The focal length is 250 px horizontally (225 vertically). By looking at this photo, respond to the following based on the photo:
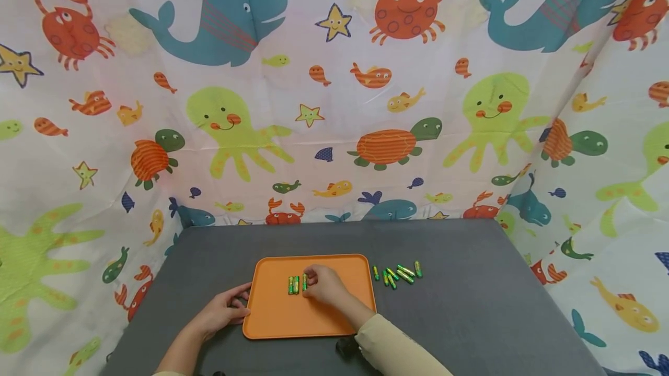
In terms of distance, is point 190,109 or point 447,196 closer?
point 190,109

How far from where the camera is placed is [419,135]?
0.616 metres

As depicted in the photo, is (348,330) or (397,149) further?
(397,149)

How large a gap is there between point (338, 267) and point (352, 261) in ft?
0.140

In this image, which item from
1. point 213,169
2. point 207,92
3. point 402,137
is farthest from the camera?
point 213,169

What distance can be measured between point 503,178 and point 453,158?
0.180 meters

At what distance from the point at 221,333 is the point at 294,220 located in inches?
14.75

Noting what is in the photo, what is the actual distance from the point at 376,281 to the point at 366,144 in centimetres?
39.0

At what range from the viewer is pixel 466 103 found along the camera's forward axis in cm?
57.1

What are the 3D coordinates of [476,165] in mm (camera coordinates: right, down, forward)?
(379, -66, 671)

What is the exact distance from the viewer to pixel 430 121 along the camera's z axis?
0.586m

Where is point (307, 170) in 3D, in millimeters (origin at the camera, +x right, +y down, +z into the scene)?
(-71, -54, 691)

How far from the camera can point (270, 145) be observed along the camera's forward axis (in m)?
0.639

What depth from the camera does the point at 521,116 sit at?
58.9cm

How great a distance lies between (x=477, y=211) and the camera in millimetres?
805

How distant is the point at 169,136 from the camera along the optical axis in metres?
0.618

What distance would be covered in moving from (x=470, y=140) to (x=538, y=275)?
0.426 m

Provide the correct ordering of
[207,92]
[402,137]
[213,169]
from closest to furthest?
[207,92]
[402,137]
[213,169]

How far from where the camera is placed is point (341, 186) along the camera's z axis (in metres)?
0.726

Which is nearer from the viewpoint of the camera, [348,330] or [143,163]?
[348,330]

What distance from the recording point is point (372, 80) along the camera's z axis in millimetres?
526

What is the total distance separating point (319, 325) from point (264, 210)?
39.9 cm

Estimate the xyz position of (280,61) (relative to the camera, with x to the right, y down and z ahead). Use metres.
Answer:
(-0.104, -0.279, 0.502)
